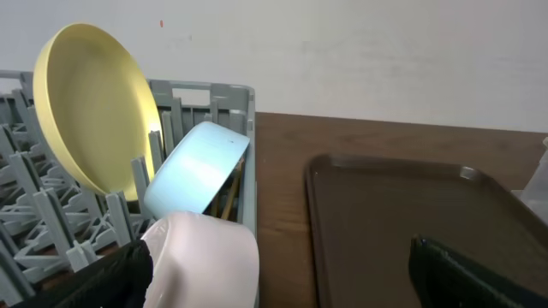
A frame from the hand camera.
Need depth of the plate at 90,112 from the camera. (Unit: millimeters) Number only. 283
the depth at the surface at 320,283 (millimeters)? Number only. 268
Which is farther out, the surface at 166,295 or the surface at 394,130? surface at 394,130
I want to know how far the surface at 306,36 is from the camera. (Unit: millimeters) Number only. 535
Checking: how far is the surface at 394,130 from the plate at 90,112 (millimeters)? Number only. 537
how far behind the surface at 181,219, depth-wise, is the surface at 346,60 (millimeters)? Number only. 395
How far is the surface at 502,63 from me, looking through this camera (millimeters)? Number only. 561
